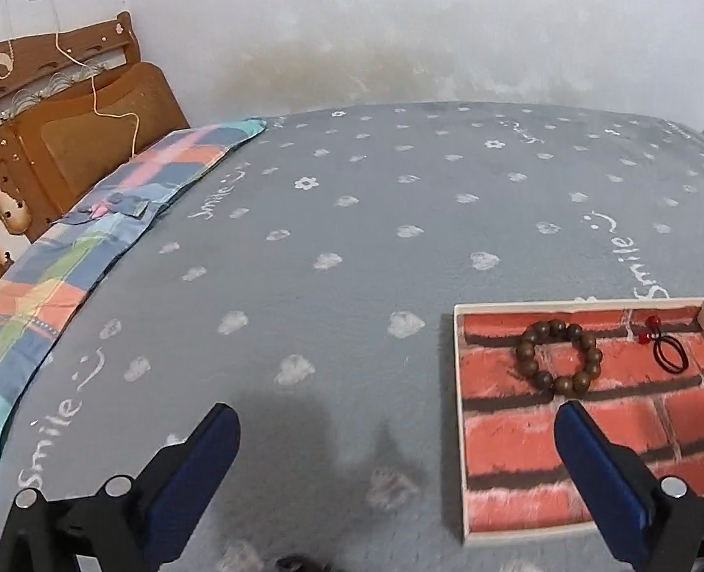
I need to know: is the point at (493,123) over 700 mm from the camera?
Yes.

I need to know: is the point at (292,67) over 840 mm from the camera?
Yes.

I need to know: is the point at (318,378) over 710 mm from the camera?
No.

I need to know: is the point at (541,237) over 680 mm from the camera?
No.

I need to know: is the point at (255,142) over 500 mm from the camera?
Yes.

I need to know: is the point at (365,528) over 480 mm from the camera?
No.

